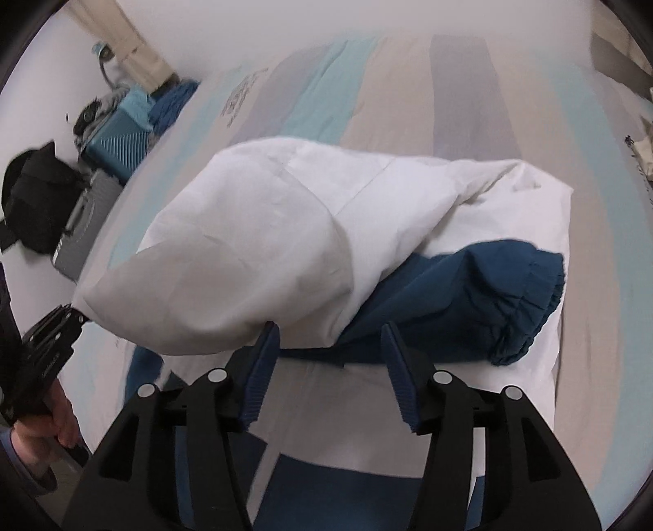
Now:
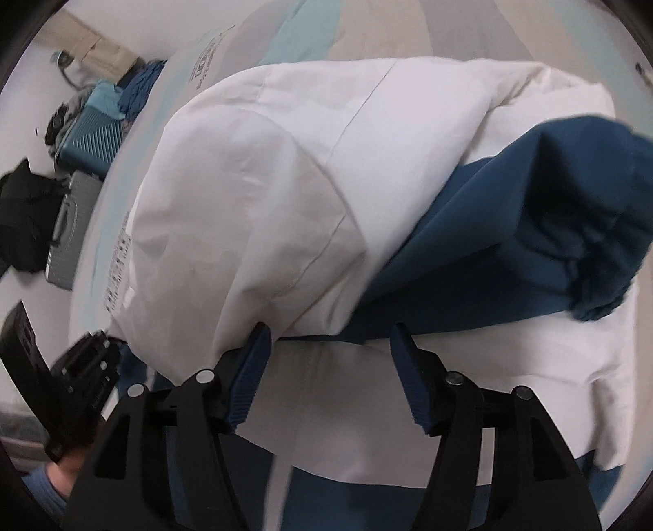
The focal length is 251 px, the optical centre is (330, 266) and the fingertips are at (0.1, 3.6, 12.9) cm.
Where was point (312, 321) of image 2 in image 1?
[313, 334]
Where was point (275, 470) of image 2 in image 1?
[265, 456]
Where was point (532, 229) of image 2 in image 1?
[467, 304]
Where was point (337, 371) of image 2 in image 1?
[323, 385]
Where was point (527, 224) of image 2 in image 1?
[466, 298]
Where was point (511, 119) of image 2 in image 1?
[470, 216]
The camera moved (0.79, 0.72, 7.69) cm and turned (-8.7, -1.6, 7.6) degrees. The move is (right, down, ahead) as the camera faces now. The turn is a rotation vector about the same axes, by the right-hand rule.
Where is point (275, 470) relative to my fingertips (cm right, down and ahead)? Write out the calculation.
In image 1: (265, 456)
Lens distortion: noticeable, but triangulation still works here
Corrected for the turn = (265, 456) rotated by (8.7, 1.6, -7.6) degrees = (299, 407)
Parallax in y = 407 - 470 = -63 px
Pixels from centre = 407 - 266 = 141 px
Depth = (focal length × move down - pixels from centre × move ahead) / parallax = (251 × 0.72 - 141 × 7.69) / (-63) = (180.72 - 1084.29) / (-63) = -903.57 / (-63) = 14.3 cm
Right of the camera ≈ -4.3 cm
Down from the camera ≈ 15.8 cm
From the fingertips = (right, down, depth) - fingertips = (-4.3, 15.8, 14.3) - (0.1, 3.6, 12.9) = (-4.4, 12.2, 1.4) cm
Would closing now pinch that exact spot? no
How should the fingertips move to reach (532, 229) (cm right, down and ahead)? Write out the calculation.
In image 1: (467, 304)
Lens distortion: too large to triangulate
Depth ≈ 11.5 cm
Right of the camera ≈ 12.3 cm
Down from the camera ≈ -2.2 cm
From the fingertips = (right, down, depth) - fingertips = (12.3, -2.2, 11.5) - (0.1, 3.6, 12.9) = (12.2, -5.8, -1.4) cm
Would closing now pinch that exact spot? no
